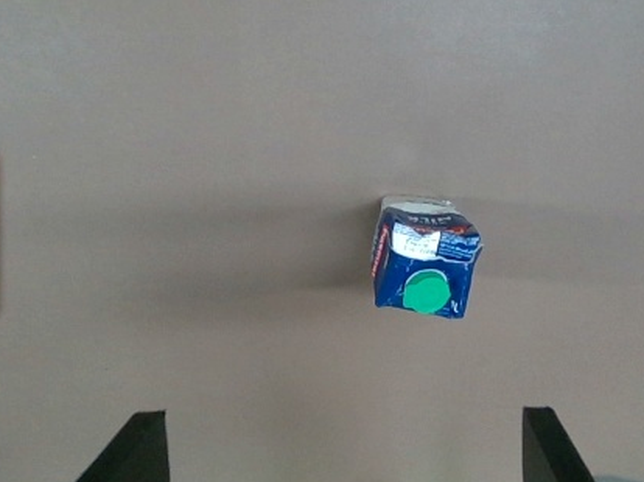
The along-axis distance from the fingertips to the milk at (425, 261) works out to 0.27 metres.
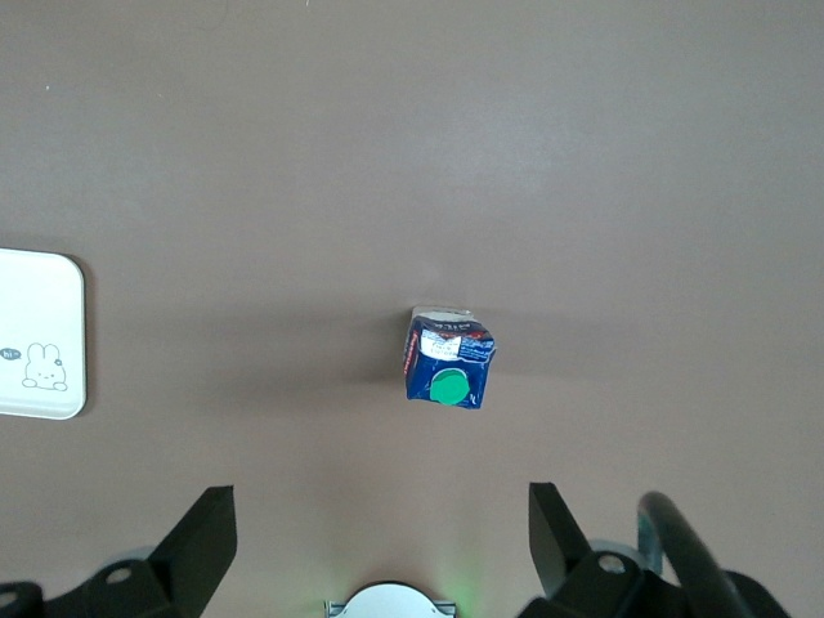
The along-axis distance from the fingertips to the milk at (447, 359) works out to 0.26 metres.
